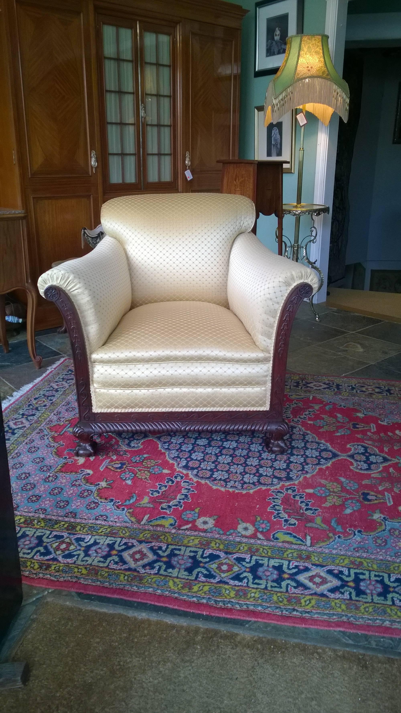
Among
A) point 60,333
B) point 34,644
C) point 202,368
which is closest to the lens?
point 34,644

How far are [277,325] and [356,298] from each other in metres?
3.25

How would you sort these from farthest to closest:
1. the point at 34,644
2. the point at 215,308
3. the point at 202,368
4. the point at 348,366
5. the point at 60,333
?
the point at 60,333 > the point at 348,366 > the point at 215,308 > the point at 202,368 > the point at 34,644

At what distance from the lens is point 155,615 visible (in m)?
1.34

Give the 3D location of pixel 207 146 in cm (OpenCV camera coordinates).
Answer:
(6, -170, 442)

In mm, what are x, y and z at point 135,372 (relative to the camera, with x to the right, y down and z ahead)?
(-233, 58, 1954)

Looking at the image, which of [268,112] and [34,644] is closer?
[34,644]

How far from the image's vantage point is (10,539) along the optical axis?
4.24ft

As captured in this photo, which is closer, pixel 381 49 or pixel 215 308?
pixel 215 308

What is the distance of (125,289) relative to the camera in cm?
234

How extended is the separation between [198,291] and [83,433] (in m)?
0.89

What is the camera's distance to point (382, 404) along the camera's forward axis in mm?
2520

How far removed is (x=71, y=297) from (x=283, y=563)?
1.09 m

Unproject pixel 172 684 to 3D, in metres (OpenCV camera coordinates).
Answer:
(-0.06, 0.70, 1.16)

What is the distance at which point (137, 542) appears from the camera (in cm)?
159

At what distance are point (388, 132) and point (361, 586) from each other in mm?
6954

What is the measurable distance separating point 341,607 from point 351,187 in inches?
257

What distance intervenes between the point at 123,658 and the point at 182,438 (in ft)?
3.50

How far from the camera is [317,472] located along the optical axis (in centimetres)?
197

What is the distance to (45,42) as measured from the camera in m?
3.32

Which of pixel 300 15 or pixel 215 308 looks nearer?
pixel 215 308

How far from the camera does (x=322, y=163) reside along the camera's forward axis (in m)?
4.11

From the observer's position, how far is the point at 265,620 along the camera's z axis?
1323 mm
